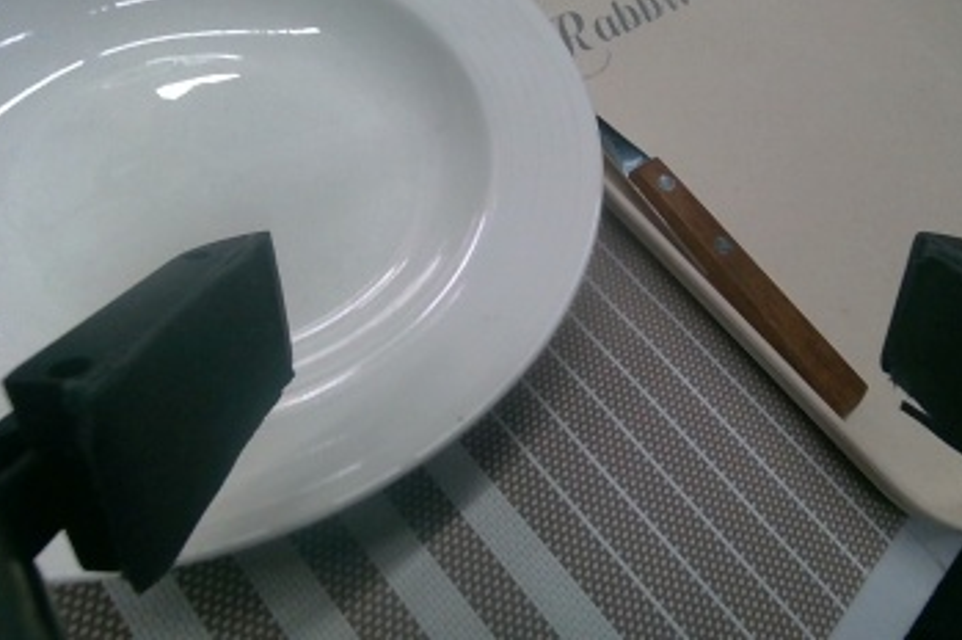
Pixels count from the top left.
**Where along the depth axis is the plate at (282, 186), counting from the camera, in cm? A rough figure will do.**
The camera is 17 centimeters from the plate at (282, 186).

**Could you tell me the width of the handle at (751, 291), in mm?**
14 millimeters, roughly.

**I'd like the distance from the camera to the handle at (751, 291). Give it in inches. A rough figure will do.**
I'd say 7 inches.

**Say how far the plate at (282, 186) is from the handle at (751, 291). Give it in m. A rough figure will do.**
Somewhere around 0.14 meters.

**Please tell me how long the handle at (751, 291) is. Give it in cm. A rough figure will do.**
Estimated 10 centimeters.

